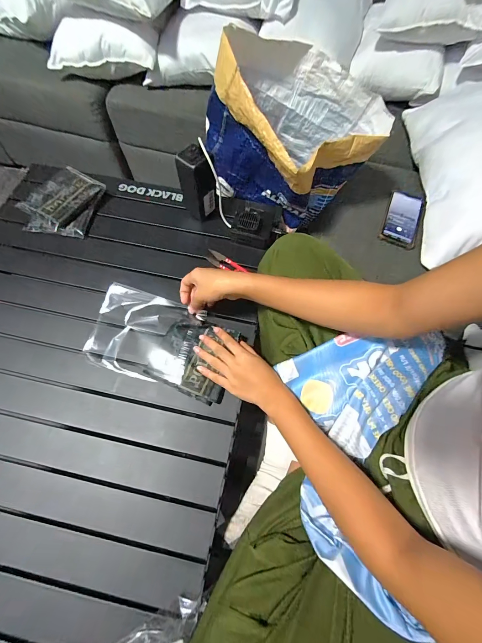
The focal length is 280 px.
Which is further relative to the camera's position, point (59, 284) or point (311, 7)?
point (311, 7)

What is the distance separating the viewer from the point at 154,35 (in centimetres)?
77.4

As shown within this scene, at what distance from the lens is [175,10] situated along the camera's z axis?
76.0 cm

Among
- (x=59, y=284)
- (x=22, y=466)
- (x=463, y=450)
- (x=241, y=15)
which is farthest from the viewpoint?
(x=241, y=15)

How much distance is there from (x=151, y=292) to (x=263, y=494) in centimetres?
39.0

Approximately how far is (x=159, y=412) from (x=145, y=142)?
941 mm

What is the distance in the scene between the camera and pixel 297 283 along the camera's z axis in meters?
0.40

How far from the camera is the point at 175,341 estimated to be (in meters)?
0.47

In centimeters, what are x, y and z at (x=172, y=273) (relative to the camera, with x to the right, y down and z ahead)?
(-13.3, -9.4, 54.5)

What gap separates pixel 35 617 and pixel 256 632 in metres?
0.28

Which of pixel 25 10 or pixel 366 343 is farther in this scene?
pixel 25 10

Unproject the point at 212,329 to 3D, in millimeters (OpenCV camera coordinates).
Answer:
(-49, 14, 486)

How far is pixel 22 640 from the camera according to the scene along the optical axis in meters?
0.33

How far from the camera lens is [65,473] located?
40.4cm

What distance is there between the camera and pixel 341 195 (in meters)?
0.69

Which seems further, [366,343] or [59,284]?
[59,284]

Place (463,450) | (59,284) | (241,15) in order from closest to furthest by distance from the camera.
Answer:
(463,450), (59,284), (241,15)

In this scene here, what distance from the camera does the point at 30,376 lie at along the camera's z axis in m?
0.46

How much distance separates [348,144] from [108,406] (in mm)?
608

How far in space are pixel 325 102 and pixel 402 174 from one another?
315 millimetres

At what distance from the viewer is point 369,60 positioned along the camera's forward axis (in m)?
0.77

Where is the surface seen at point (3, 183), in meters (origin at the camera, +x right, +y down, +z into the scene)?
(-1.126, -0.652, 1.322)

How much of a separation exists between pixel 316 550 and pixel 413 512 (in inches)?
4.95
